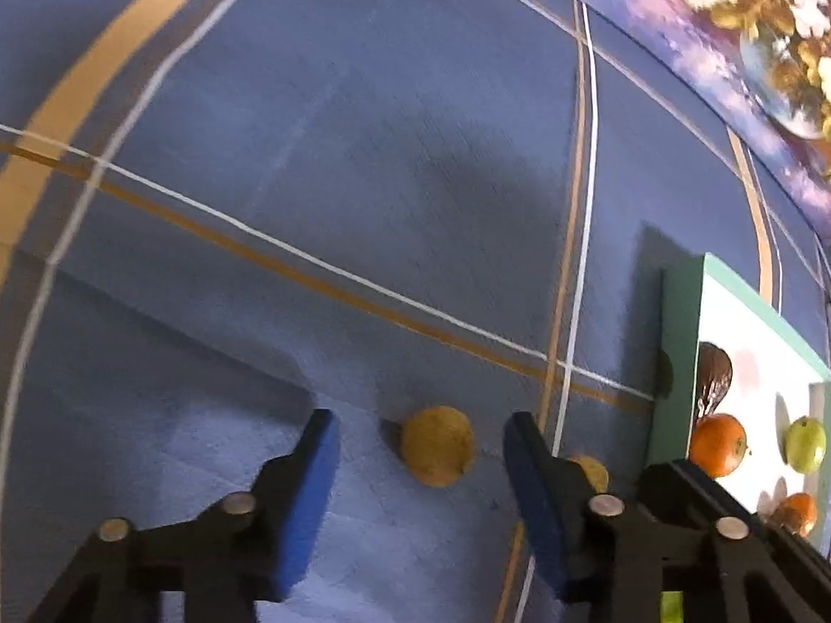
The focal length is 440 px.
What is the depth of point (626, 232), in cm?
21.0
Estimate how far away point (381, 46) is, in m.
0.178
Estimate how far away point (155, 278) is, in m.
0.123
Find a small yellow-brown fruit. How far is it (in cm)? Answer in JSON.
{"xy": [436, 444], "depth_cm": 12.7}
